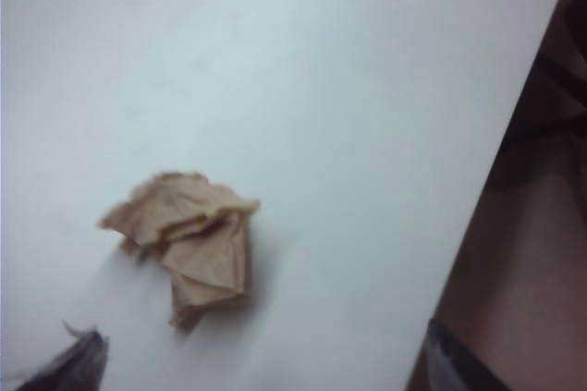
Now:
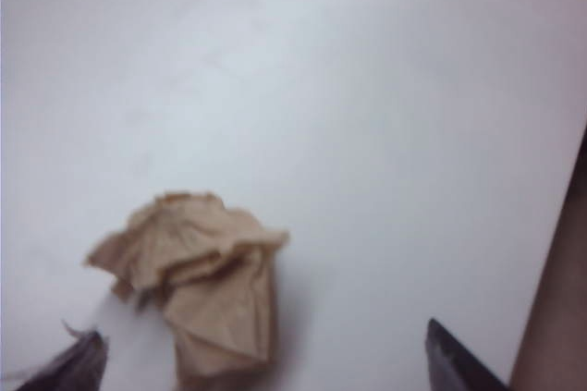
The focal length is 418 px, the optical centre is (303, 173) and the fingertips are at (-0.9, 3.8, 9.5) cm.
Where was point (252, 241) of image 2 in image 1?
[232, 207]
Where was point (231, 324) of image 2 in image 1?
[215, 268]
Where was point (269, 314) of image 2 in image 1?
[245, 260]
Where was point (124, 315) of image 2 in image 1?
[128, 266]
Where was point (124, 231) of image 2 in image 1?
[130, 201]
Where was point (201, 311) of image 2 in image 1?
[192, 259]
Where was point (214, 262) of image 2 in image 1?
[202, 223]
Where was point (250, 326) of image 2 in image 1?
[230, 268]
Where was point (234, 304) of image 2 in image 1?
[217, 253]
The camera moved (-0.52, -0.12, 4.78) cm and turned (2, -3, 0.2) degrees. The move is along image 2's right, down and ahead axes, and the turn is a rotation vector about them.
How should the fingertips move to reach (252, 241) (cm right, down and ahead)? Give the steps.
In image 1: (232, 207)
Lens distortion: small
Without the rotation = (232, 207) rotated by (-2, 3, -0.2) degrees = (254, 222)
Disparity in y = 222 - 241 = -19 px
Pixels from centre = 222 - 173 = 49 px
Depth = (focal length · move down - pixels from centre · move ahead) / disparity = (418 · (-0.12) - 49 · 4.78) / (-19) = (-50.16 - 234.22) / (-19) = -284.38 / (-19) = 15.0 cm
Right of the camera = (x - centre x) · depth / focal length = (252 - 303) · 15.0 / 418 = -1.8 cm
Down from the camera = (y - centre y) · depth / focal length = (241 - 173) · 15.0 / 418 = 2.4 cm
From the fingertips = (right, down, depth) - fingertips = (-1.8, 2.4, 15.0) - (-0.9, 3.8, 9.5) = (-0.9, -1.4, 5.5) cm
Between the fingers? no
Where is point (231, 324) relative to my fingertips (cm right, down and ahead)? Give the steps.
In image 1: (215, 268)
Lens distortion: small
Without the rotation = (215, 268) rotated by (-2, 3, -0.2) degrees = (237, 283)
Disparity in y = 283 - 324 = -41 px
Pixels from centre = 283 - 173 = 110 px
Depth = (focal length · move down - pixels from centre · move ahead) / disparity = (418 · (-0.12) - 110 · 4.78) / (-41) = (-50.16 - 525.8) / (-41) = -575.96 / (-41) = 14.0 cm
Right of the camera = (x - centre x) · depth / focal length = (231 - 303) · 14.0 / 418 = -2.4 cm
Down from the camera = (y - centre y) · depth / focal length = (324 - 173) · 14.0 / 418 = 5.1 cm
From the fingertips = (right, down, depth) - fingertips = (-2.4, 5.1, 14.0) - (-0.9, 3.8, 9.5) = (-1.5, 1.3, 4.5) cm
Between the fingers? no
